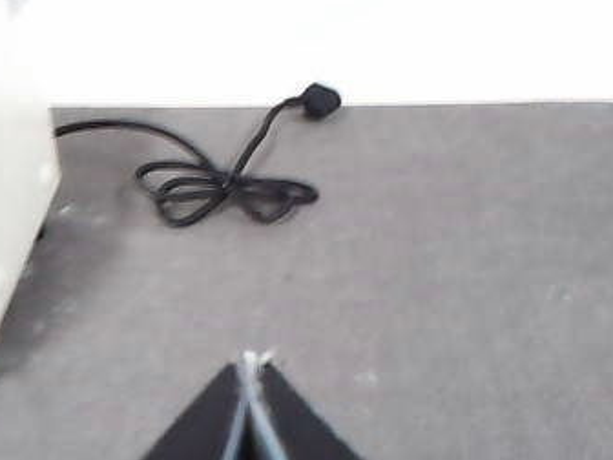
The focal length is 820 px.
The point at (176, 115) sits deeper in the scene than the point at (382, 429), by 12.4in.
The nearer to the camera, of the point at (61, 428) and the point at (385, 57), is the point at (61, 428).
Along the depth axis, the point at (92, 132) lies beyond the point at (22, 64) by 8.8in.
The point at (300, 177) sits 27.0in from the camera.
